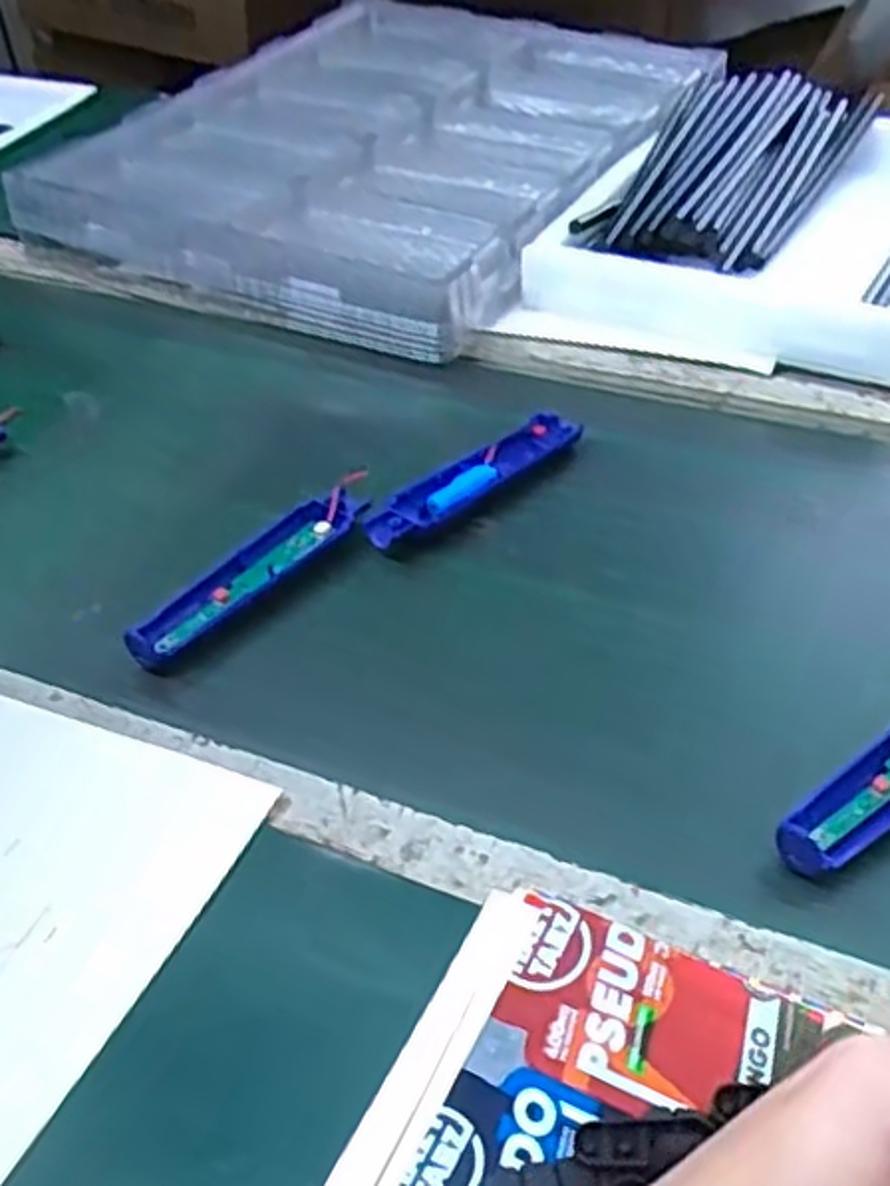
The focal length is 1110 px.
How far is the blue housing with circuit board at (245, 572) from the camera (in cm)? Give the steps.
Opposite edges: (125, 647), (365, 472)
Real size ≈ 17.4 cm
Size in the image = √((365 − 125)² + (647 − 472)²) = 297 px
Distance = focal length × real size / size in the image = 1110 × 17.4 / 297 = 65.0 cm
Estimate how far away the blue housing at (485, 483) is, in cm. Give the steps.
Opposite edges: (369, 541), (579, 424)
Real size ≈ 15.3 cm
Size in the image = √((579 − 369)² + (541 − 424)²) = 240 px
Distance = focal length × real size / size in the image = 1110 × 15.3 / 240 = 70.8 cm
